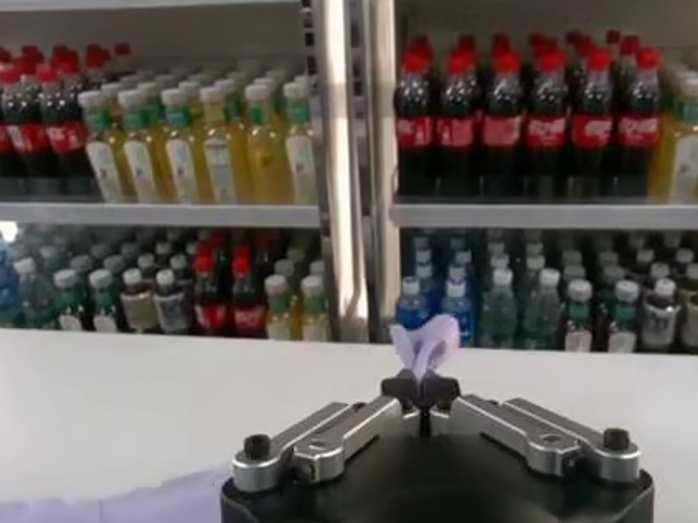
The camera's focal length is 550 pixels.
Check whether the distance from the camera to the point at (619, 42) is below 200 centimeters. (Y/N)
Y
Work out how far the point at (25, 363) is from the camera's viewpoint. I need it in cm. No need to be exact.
About 44 centimeters
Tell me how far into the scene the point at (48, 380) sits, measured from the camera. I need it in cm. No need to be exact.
About 42 centimeters
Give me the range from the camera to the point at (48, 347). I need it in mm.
About 456 millimeters
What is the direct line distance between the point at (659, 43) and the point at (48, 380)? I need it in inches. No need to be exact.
About 47 inches
